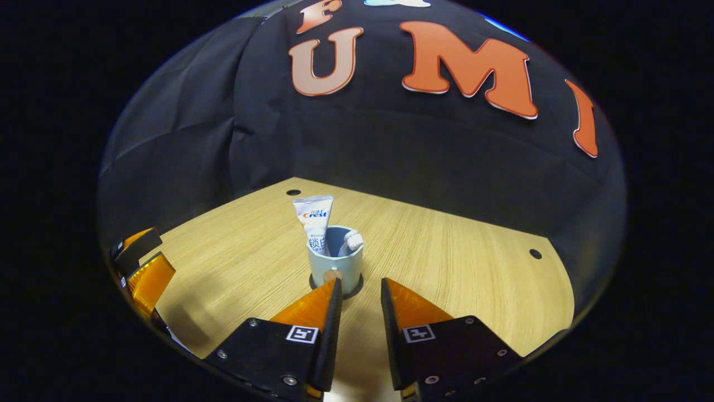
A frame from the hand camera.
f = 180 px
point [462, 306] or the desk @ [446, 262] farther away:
The desk @ [446, 262].
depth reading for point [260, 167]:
25 in.
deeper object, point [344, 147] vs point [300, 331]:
Point [344, 147].
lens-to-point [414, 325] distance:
3 in.
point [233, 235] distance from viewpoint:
15 in.
